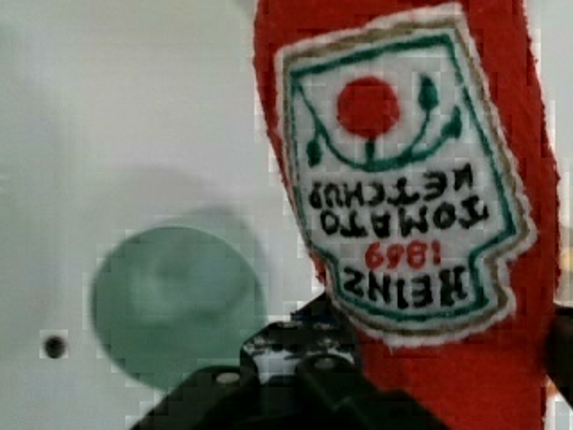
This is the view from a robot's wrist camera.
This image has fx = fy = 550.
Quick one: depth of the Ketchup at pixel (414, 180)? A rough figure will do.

about 120 millimetres

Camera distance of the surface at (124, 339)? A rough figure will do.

about 433 millimetres

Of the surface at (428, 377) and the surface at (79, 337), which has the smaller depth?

the surface at (428, 377)

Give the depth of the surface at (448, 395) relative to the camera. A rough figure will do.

about 135 millimetres

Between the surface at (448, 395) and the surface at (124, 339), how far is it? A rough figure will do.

about 343 millimetres

